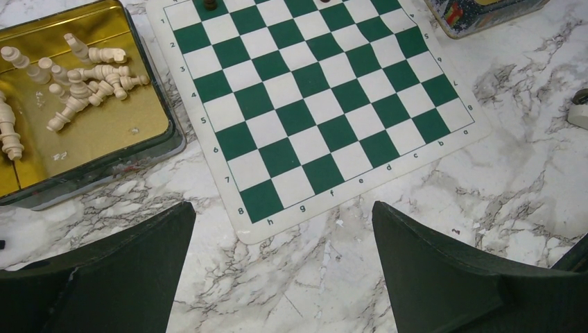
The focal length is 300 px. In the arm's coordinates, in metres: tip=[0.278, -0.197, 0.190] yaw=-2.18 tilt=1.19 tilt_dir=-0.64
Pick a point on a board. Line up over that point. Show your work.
Board: pixel (329, 103)
Spot straight below the gripper: (275, 240)
Gap right in the image ≈ 0.061 m
Gap up in the image ≈ 0.159 m
Image right, in the arm's axes = (cos(yaw), sin(yaw)) = (cos(-2.18), sin(-2.18)) = (-0.572, -0.820)
Image up, in the arm's axes = (-sin(yaw), cos(yaw)) = (0.820, -0.572)
Move = gap right · image right + gap up · image up = 0.061 · (-0.572, -0.820) + 0.159 · (0.820, -0.572) = (0.095, -0.141) m
Goal = tip + move = (0.278, -0.197) + (0.095, -0.141) = (0.373, -0.338) m
Distance to move = √(0.095² + (-0.141)²) = 0.170 m
Lined up to begin with (within 0.02 m)? 0.170 ≥ 0.02, so no
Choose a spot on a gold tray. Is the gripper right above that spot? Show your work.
Gold tray: pixel (115, 125)
Spot straight below the gripper: (275, 240)
Gap right in the image ≈ -0.181 m
Gap up in the image ≈ 0.123 m
Image right, in the arm's axes = (cos(yaw), sin(yaw)) = (cos(-2.18), sin(-2.18)) = (-0.572, -0.820)
Image up, in the arm's axes = (-sin(yaw), cos(yaw)) = (0.820, -0.572)
Move = gap right · image right + gap up · image up = -0.181 · (-0.572, -0.820) + 0.123 · (0.820, -0.572) = (0.204, 0.078) m
Goal = tip + move = (0.278, -0.197) + (0.204, 0.078) = (0.482, -0.119) m
Distance to move = √(0.204² + 0.078²) = 0.218 m
Lined up (within 0.02 m)? 0.218 ≥ 0.02, so no
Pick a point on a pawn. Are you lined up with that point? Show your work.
Pawn: pixel (113, 78)
Spot straight below the gripper: (275, 240)
Gap right in the image ≈ -0.183 m
Gap up in the image ≈ 0.171 m
Image right, in the arm's axes = (cos(yaw), sin(yaw)) = (cos(-2.18), sin(-2.18)) = (-0.572, -0.820)
Image up, in the arm's axes = (-sin(yaw), cos(yaw)) = (0.820, -0.572)
Move = gap right · image right + gap up · image up = -0.183 · (-0.572, -0.820) + 0.171 · (0.820, -0.572) = (0.245, 0.052) m
Goal = tip + move = (0.278, -0.197) + (0.245, 0.052) = (0.523, -0.145) m
Distance to move = √(0.245² + 0.052²) = 0.250 m
Lined up (within 0.02 m)? 0.250 ≥ 0.02, so no
